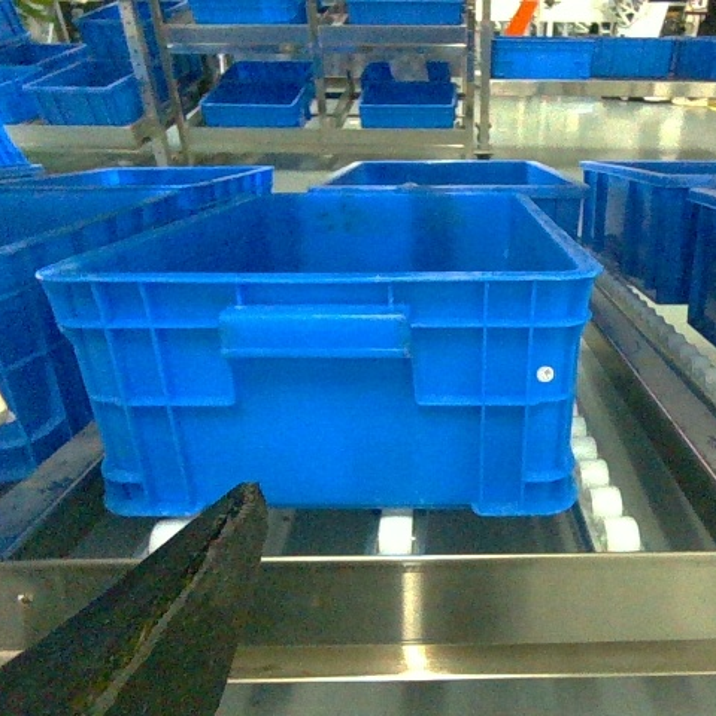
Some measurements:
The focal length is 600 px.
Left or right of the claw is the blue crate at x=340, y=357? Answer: Left.
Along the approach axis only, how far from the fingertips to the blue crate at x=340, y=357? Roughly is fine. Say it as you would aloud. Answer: Twenty-one centimetres.
